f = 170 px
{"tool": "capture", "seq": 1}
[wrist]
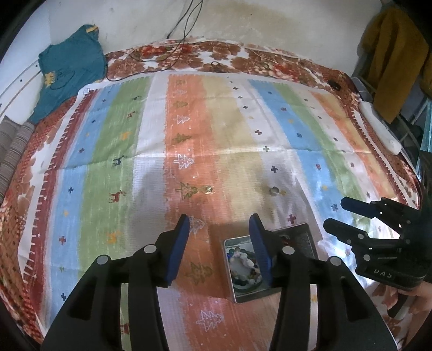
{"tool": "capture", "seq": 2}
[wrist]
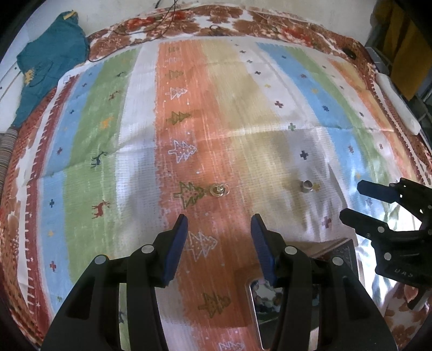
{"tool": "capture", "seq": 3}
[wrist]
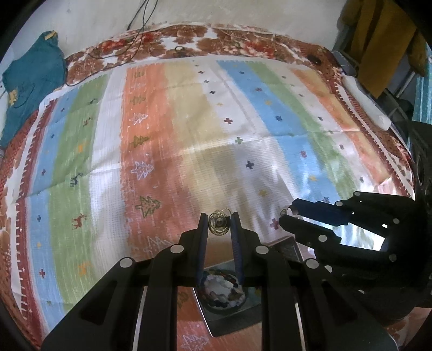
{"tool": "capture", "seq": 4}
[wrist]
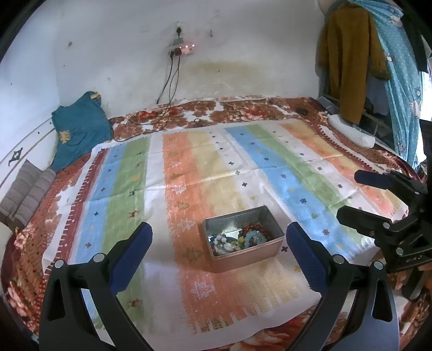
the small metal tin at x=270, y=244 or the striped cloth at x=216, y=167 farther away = striped cloth
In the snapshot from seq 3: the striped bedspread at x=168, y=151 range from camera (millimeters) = 293
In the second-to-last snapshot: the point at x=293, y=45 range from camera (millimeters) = 664
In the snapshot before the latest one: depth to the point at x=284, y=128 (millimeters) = 370
